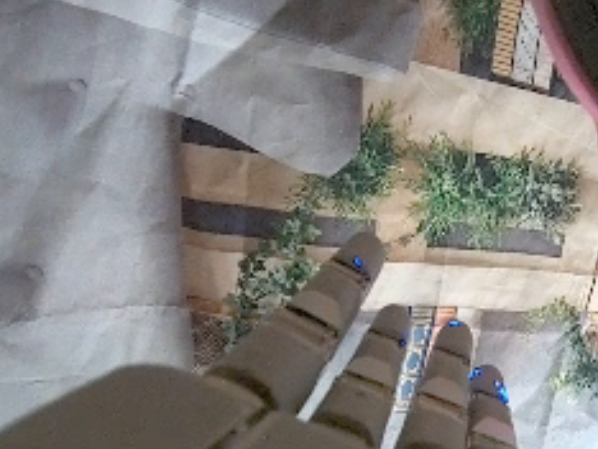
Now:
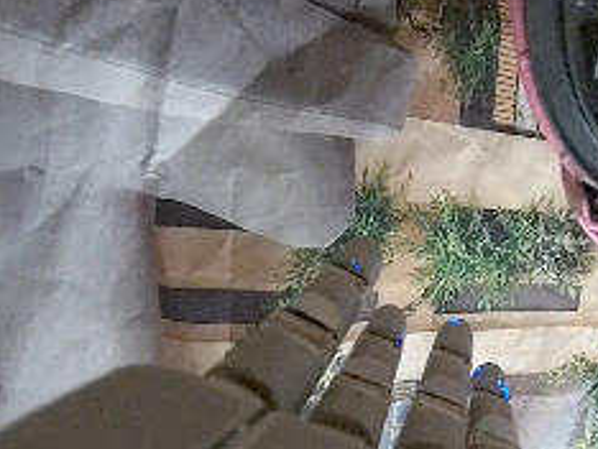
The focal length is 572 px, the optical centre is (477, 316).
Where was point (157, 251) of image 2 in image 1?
[181, 165]
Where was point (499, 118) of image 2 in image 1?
[497, 69]
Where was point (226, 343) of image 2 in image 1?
[239, 255]
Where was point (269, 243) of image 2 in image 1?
[281, 167]
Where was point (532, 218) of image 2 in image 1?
[523, 166]
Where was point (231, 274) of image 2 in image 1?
[247, 191]
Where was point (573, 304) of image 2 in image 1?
[557, 251]
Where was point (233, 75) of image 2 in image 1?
[256, 10]
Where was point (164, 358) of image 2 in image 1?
[184, 262]
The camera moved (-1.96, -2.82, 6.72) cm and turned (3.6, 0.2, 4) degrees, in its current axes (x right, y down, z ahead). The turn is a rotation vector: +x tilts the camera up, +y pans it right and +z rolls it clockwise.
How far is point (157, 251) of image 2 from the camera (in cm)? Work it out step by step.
Match in image 1: (181, 165)
Lens distortion: small, but non-square pixels can throw off triangulation
Depth ≈ 49.3 cm
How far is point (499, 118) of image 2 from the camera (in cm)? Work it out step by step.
Match in image 1: (497, 69)
Lens distortion: small, but non-square pixels can throw off triangulation
Depth ≈ 59.9 cm
